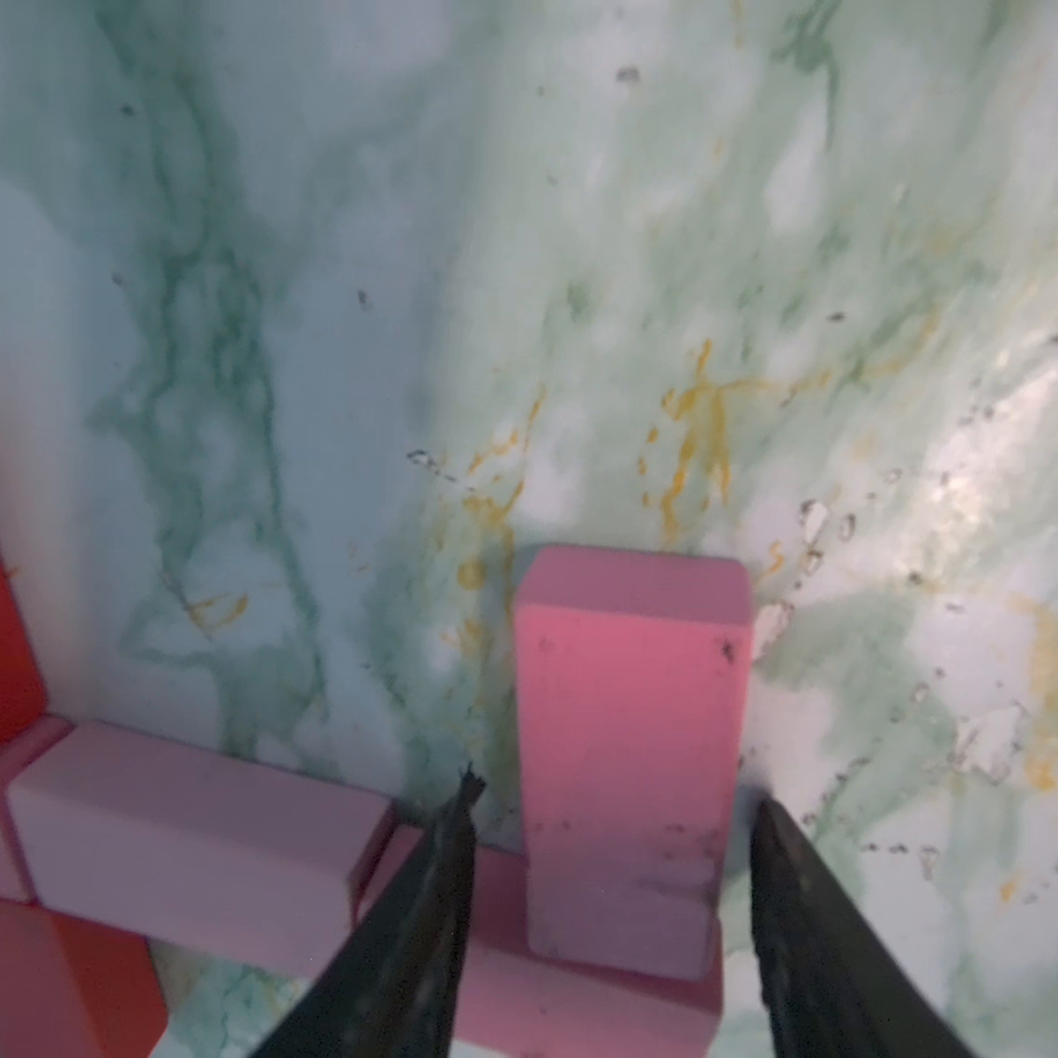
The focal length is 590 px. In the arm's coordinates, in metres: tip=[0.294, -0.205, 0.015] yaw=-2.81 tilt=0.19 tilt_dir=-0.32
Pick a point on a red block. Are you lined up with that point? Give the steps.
Red block: pixel (58, 979)
Going straight down, the gripper lands at: (601, 832)
Offset right in the image ≈ -0.106 m
Offset up in the image ≈ -0.042 m
Image right, in the arm's axes = (cos(yaw), sin(yaw)) = (cos(-2.81), sin(-2.81)) = (-0.946, -0.326)
Image up, in the arm's axes = (-sin(yaw), cos(yaw)) = (0.326, -0.946)
Move = offset right · image right + offset up · image up = -0.106 · (-0.946, -0.326) + (-0.042) · (0.326, -0.946) = (0.087, 0.074) m
Goal = tip + move = (0.294, -0.205) + (0.087, 0.074) = (0.381, -0.131) m
Length of the move = √(0.087² + 0.074²) = 0.114 m
Lined up (within 0.02 m)? 0.114 ≥ 0.02, so no
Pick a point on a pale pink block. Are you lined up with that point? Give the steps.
Pale pink block: pixel (217, 853)
Going straight down, the gripper lands at: (601, 832)
Offset right in the image ≈ -0.061 m
Offset up in the image ≈ -0.002 m
Image right, in the arm's axes = (cos(yaw), sin(yaw)) = (cos(-2.81), sin(-2.81)) = (-0.946, -0.326)
Image up, in the arm's axes = (-sin(yaw), cos(yaw)) = (0.326, -0.946)
Move = offset right · image right + offset up · image up = -0.061 · (-0.946, -0.326) + (-0.002) · (0.326, -0.946) = (0.057, 0.022) m
Goal = tip + move = (0.294, -0.205) + (0.057, 0.022) = (0.351, -0.183) m
Length of the move = √(0.057² + 0.022²) = 0.061 m
Lined up (within 0.02 m)? 0.061 ≥ 0.02, so no
